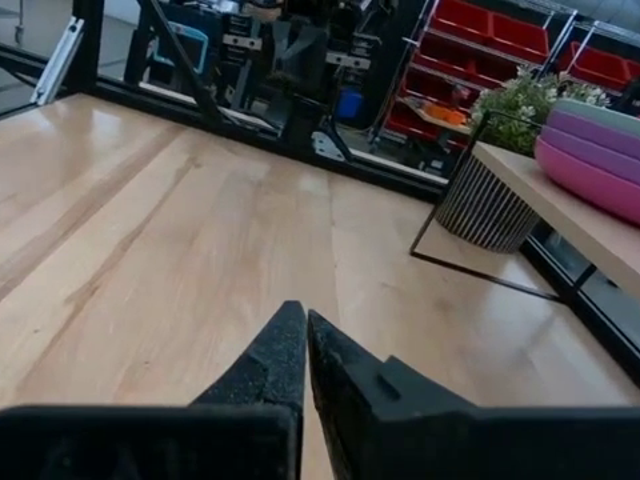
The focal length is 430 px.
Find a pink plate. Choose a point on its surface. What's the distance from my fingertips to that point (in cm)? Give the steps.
Where the fingertips would meet: at (301, 316), depth: about 10.9 cm
Pink plate: at (632, 202), depth: about 28.9 cm
Forward = object depth - fingertip depth = 28.9 - 10.9 = 18.0 cm
Right of the fingertips: about 24.1 cm
Down from the fingertips: about -4.6 cm
Straight-line distance = sqrt(forward^2 + right^2 + down^2) = sqrt(18.0^2 + 24.1^2 + (-4.6)^2) = 30.4 cm
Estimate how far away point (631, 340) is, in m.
0.44
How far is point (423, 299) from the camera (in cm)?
43.0
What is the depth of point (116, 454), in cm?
3.7
